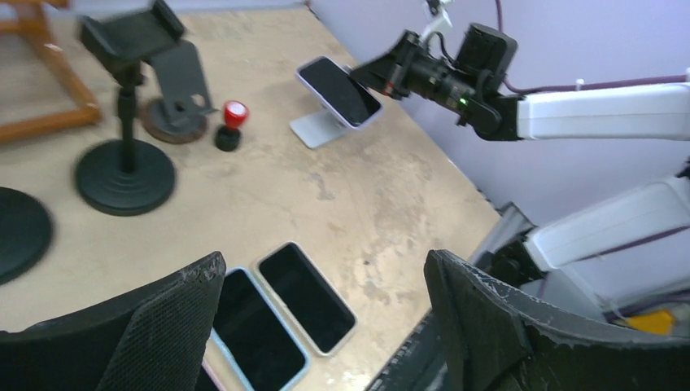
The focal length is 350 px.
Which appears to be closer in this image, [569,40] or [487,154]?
[569,40]

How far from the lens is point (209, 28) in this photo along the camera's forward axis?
67.0cm

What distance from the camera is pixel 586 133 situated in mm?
405

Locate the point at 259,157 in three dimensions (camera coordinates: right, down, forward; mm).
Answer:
(-145, -66, 557)

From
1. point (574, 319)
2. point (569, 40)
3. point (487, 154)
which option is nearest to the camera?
point (574, 319)

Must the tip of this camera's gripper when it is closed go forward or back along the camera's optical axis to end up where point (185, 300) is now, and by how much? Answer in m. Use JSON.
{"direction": "back", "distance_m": 0.038}

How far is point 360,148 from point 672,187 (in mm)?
459

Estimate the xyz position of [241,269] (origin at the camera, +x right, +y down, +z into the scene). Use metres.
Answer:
(-0.136, 0.088, 0.437)

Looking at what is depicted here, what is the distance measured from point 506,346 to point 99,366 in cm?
9.2

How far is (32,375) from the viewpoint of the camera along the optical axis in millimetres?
58

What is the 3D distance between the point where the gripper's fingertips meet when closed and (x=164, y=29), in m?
0.27

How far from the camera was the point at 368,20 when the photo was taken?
0.86 meters

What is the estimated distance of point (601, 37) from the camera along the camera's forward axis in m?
0.59

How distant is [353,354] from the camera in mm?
455

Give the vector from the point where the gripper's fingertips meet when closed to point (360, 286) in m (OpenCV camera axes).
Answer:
(0.023, 0.104, 0.367)

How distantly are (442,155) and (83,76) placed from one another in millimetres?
669

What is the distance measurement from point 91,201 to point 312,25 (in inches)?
25.66

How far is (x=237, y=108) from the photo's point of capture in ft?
1.61

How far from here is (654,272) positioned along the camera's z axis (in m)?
0.68

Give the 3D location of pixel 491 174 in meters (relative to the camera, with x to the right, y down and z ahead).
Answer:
(0.331, -0.057, 0.819)

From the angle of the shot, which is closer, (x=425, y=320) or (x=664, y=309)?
(x=425, y=320)

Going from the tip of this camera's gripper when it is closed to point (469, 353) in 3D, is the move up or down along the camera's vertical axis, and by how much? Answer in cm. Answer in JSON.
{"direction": "down", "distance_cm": 2.3}

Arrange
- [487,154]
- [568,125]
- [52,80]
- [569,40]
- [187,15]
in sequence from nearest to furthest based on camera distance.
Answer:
[568,125]
[52,80]
[569,40]
[187,15]
[487,154]

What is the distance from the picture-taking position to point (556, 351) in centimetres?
6.5

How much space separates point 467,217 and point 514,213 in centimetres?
15.8

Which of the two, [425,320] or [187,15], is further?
[187,15]

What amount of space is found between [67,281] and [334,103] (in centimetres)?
41.2
